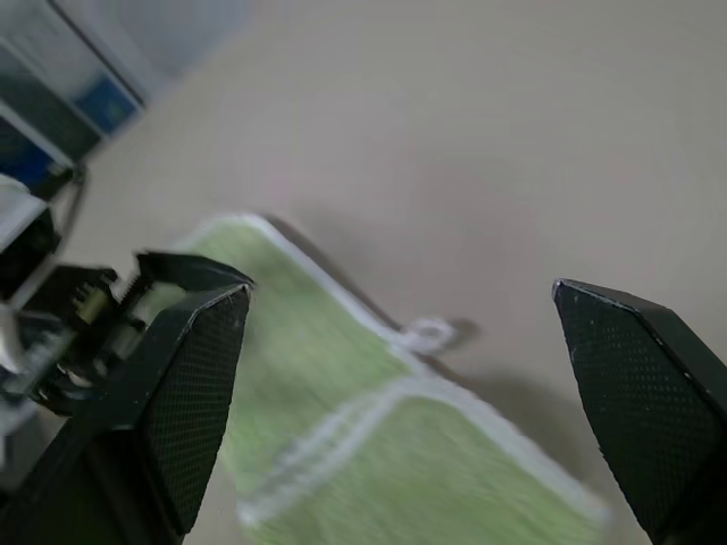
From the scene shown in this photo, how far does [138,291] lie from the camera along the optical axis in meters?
0.264

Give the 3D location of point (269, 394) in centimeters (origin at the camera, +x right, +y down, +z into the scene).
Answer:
(-5.2, 7.2, 26.4)

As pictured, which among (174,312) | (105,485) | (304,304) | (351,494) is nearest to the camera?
(105,485)

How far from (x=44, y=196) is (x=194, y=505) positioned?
191 millimetres

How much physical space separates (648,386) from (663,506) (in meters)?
0.018

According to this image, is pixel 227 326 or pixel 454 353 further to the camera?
pixel 454 353

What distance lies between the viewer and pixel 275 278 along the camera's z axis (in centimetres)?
32.1

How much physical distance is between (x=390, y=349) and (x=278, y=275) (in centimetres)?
11.6

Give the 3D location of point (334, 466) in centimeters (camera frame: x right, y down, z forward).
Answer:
(-1.1, 9.4, 21.7)

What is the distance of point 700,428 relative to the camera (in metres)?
0.060

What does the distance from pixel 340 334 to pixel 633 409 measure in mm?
201

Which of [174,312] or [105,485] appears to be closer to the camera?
[105,485]

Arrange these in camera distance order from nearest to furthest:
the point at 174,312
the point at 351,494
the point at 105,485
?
the point at 105,485, the point at 174,312, the point at 351,494

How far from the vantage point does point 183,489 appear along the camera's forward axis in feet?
0.219

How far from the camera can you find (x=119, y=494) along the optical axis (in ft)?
0.189

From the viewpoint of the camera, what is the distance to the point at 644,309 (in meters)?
0.074

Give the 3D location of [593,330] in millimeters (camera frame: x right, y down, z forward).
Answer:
(46, 11, 86)

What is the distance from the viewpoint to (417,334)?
241 millimetres

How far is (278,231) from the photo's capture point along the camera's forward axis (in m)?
0.354

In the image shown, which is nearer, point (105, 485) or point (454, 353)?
point (105, 485)

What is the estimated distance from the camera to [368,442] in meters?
0.215

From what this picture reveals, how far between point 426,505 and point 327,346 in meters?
0.105

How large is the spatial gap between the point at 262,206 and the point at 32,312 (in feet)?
0.664
